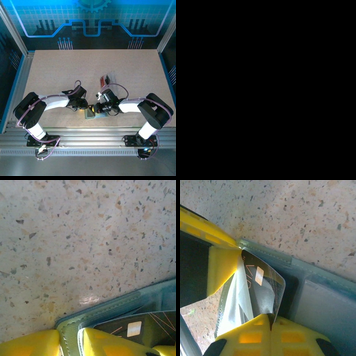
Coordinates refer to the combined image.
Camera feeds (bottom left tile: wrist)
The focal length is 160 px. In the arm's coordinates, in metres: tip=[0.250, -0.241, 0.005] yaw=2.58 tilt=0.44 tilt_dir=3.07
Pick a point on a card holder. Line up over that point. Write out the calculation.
Card holder: at (99, 311)
Going straight down, the gripper lands at: (69, 335)
Gap right in the image ≈ 0.019 m
Gap up in the image ≈ 0.013 m
Image right, in the arm's axes = (cos(yaw), sin(yaw)) = (cos(2.58), sin(2.58)) = (-0.846, 0.533)
Image up, in the arm's axes = (-sin(yaw), cos(yaw)) = (-0.533, -0.846)
Move = gap right × image right + gap up × image up = 0.019 × (-0.846, 0.533) + 0.013 × (-0.533, -0.846) = (-0.023, -0.001) m
Target = tip + move = (0.250, -0.241) + (-0.023, -0.001) = (0.227, -0.242) m
Length of the move = √((-0.023)² + (-0.001)²) = 0.023 m
Lined up to begin with (within 0.02 m)? 0.023 ≥ 0.02, so no
